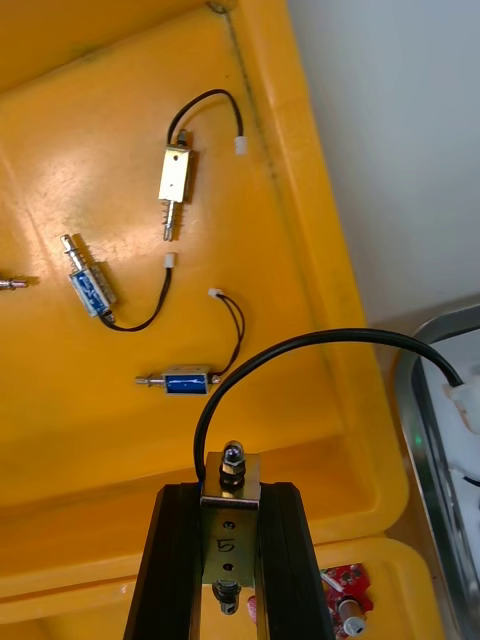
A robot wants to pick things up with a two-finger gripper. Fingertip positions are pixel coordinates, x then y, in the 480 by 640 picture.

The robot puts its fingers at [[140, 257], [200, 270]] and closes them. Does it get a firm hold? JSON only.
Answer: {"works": true}

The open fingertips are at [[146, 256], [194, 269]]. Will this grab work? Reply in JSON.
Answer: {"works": true}

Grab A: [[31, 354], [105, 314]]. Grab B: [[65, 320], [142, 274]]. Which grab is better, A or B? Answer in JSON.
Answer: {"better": "B", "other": "finger_hits_object"}

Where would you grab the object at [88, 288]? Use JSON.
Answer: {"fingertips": [[77, 313], [121, 268]]}

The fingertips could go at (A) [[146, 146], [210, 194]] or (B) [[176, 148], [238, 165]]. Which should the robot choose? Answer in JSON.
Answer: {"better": "A", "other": "finger_hits_object"}

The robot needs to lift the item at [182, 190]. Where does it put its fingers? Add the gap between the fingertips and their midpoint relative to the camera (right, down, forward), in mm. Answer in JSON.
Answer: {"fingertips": [[149, 161], [211, 176]], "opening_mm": 37, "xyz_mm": [-29, -82, 227]}

